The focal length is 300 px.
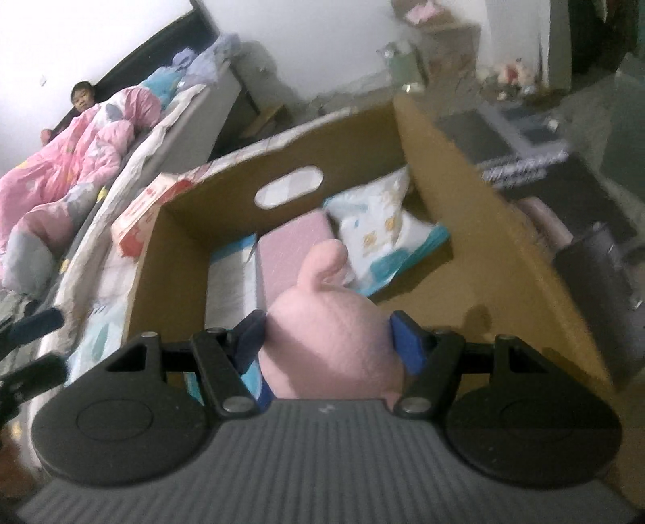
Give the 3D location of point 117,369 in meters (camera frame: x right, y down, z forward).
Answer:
(-0.061, 0.034, 0.066)

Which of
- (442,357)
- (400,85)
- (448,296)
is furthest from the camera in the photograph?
(400,85)

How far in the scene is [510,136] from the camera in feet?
1.262

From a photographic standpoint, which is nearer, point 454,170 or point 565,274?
point 454,170

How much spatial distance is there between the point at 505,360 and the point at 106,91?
239.7 cm

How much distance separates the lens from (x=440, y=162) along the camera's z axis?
0.209 m

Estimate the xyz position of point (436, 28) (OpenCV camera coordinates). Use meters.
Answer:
(0.460, -0.946, 0.961)

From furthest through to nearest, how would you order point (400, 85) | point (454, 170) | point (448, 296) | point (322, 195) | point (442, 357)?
point (400, 85)
point (322, 195)
point (448, 296)
point (454, 170)
point (442, 357)

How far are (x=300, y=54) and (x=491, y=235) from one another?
1.685 meters

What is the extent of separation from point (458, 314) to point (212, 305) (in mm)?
248

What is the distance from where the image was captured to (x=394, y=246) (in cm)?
25.5

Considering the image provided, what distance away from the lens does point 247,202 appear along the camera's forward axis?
1.053 ft

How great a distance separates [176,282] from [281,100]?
167.2 centimetres

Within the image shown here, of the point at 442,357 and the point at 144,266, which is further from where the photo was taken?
the point at 144,266

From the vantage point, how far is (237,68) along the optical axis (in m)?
1.475

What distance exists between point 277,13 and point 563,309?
175.3 centimetres

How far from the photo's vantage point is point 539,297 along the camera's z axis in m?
0.123

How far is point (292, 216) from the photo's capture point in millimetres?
338

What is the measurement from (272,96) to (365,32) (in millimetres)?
676

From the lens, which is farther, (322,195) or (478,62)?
(478,62)

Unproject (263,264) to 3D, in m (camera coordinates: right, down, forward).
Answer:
(-0.067, 0.014, 0.309)

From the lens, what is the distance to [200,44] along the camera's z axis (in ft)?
4.264

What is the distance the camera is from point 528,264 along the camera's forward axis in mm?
128
